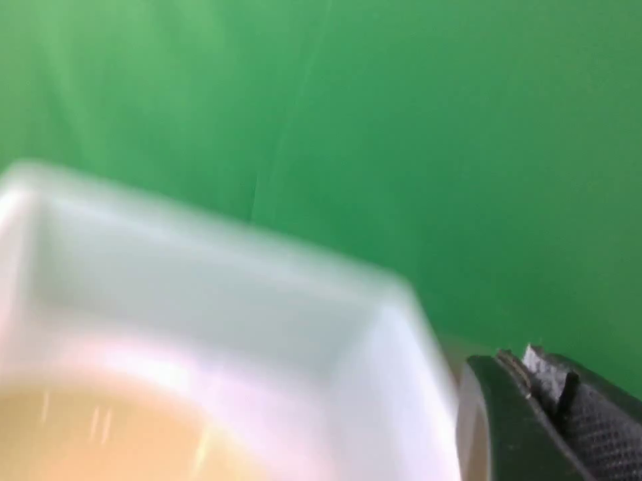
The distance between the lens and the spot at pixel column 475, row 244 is 19.0 inches.
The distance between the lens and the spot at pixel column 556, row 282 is 19.1 inches.
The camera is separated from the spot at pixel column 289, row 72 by 17.6 inches.
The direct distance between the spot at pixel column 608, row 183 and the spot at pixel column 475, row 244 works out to 4.0 inches.
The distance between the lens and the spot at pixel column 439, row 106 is 17.5 inches.
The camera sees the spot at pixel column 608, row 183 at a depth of 17.8 inches.
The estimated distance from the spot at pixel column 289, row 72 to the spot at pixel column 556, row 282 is 10.4 inches.
